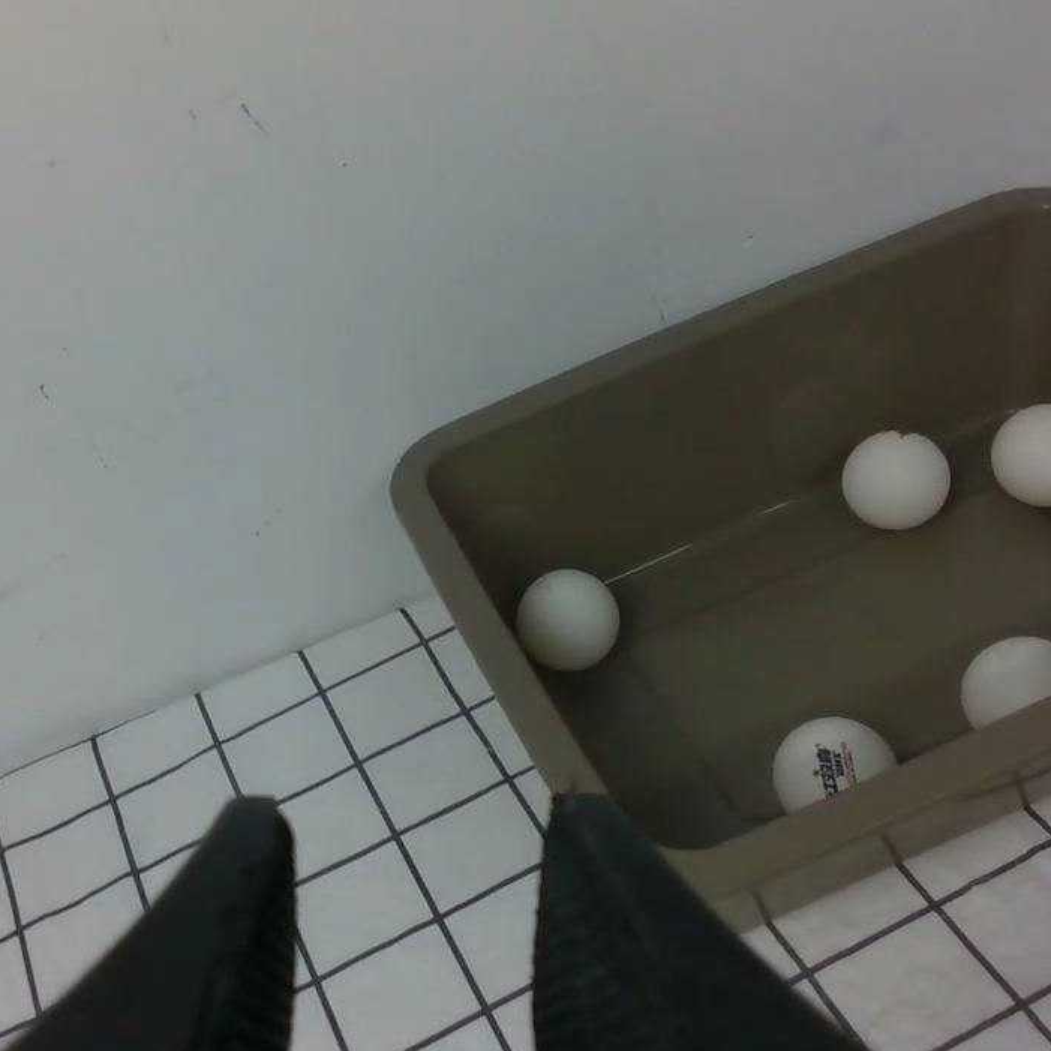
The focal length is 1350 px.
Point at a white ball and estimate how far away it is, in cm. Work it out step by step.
Position in the image: (897, 462)
Edge pixels: (895, 432), (895, 529)
Apparent size = 529 - 432 = 97 px
Physical size ≈ 3.9 cm
Depth = focal length × physical size / apparent size = 1350 × 3.9 / 97 = 54.3 cm
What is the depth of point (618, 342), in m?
0.546
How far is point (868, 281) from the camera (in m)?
0.530
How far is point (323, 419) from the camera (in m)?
0.522
